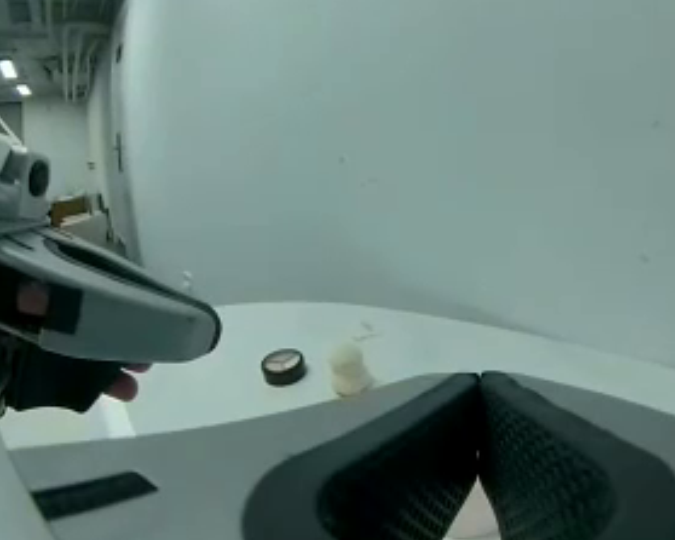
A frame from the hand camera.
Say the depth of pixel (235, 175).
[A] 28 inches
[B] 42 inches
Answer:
B
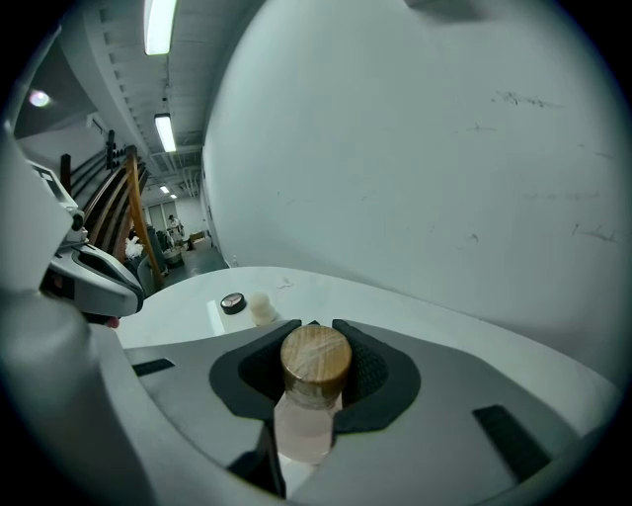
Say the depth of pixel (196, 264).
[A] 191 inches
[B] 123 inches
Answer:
B
